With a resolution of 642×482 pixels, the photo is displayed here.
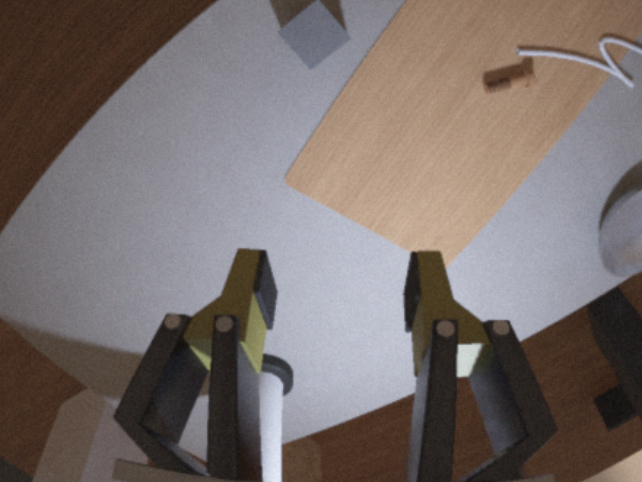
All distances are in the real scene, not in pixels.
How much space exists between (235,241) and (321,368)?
0.24 metres

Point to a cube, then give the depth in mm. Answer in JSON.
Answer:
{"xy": [314, 34], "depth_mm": 302}

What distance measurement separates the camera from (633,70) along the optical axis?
341 mm

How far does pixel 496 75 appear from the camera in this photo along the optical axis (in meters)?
0.36

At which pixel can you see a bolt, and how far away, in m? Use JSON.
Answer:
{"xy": [511, 82], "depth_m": 0.345}

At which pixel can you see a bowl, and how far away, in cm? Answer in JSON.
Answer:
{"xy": [638, 228], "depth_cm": 45.4}

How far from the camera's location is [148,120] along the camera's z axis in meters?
0.38

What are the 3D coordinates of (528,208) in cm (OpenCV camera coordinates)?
(24.3, -3.9, 44.1)

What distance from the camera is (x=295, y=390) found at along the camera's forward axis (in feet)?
2.01

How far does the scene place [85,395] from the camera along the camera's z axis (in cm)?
189.8

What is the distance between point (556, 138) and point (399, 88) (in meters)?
0.19

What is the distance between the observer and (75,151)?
39.0 cm

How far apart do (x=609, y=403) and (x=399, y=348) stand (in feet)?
8.14

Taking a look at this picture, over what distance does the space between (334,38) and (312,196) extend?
17.1 cm

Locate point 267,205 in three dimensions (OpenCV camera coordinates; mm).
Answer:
(-56, -38, 435)

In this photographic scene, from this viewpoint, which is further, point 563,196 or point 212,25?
point 563,196

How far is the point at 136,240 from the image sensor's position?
45.5 centimetres

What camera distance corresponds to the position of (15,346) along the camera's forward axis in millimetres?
1783
